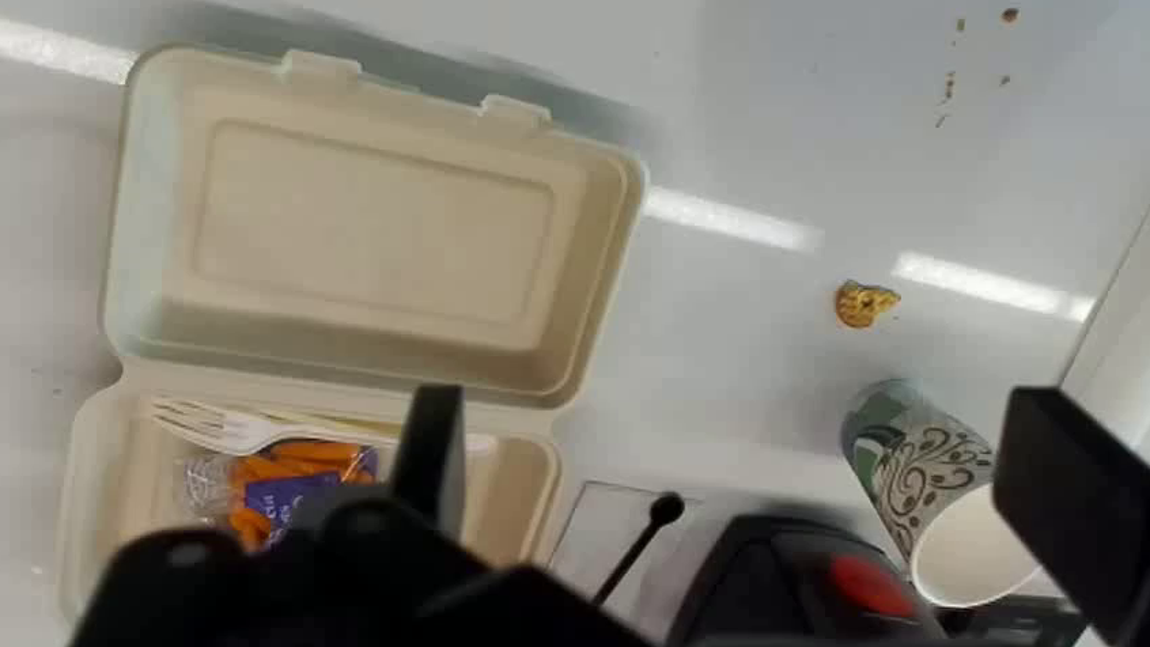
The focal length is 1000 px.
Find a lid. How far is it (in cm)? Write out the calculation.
Pixel: (371, 230)
Edge pixels: (117, 192), (620, 255)
Size in the image = sqrt((620 - 117)^2 + (255 - 192)^2) = 507 px
Physical size ≈ 22.7 cm
Distance from the camera = focal length * physical size / size in the image = 1000 * 22.7 / 507 = 44.8 cm
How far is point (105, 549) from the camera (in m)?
0.53
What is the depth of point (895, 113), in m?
0.50
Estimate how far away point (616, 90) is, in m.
0.47
